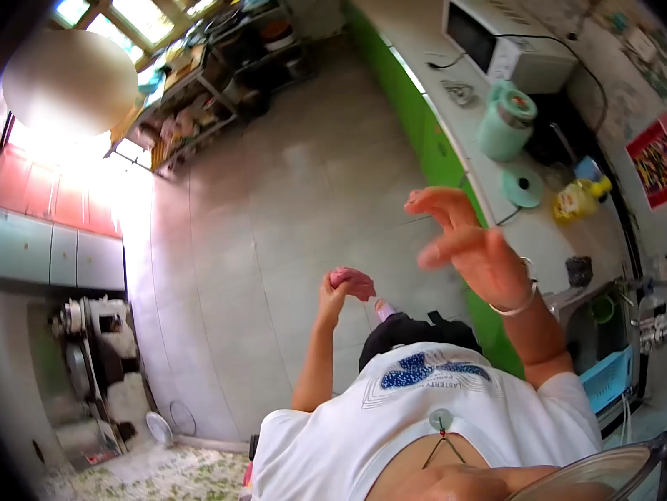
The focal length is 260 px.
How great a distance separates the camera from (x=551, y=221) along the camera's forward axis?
571mm

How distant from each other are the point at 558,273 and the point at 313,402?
744 mm

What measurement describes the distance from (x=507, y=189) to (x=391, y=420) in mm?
699

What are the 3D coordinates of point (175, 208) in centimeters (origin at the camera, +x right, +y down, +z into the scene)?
(-149.2, -41.4, 207.2)

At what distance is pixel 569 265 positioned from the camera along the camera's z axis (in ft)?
1.72

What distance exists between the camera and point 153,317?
192.5 centimetres

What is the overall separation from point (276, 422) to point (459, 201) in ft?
1.20

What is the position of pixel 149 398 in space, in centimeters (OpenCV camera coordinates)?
(-192.6, 144.3, 179.2)

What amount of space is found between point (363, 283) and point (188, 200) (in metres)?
2.06

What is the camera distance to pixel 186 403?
1.71 m

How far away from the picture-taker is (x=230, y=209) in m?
1.87

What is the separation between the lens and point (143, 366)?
188.1 centimetres

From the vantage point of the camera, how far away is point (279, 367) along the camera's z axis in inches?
60.40

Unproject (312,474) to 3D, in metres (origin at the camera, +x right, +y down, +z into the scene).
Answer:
(-0.026, 0.213, 0.176)

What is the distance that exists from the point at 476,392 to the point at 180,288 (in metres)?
2.18

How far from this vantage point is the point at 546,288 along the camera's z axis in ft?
1.80

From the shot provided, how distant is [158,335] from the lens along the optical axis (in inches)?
73.79
